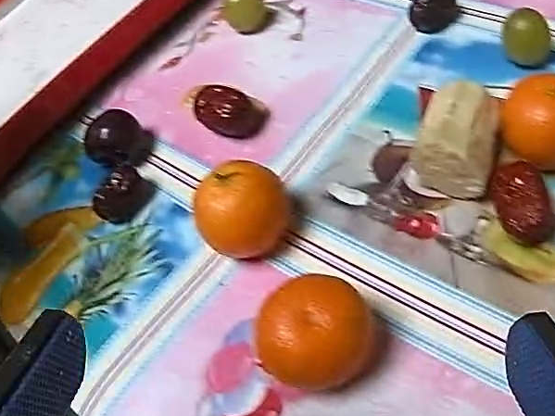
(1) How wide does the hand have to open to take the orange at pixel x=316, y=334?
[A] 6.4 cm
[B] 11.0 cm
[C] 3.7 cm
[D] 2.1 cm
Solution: C
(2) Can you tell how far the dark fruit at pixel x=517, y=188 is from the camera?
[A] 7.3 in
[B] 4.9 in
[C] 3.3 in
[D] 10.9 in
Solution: A
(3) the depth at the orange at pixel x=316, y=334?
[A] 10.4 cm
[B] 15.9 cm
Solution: B
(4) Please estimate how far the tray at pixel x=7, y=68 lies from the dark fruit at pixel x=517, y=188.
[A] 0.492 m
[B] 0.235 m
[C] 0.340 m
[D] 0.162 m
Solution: C
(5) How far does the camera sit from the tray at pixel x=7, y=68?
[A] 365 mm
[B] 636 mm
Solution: A
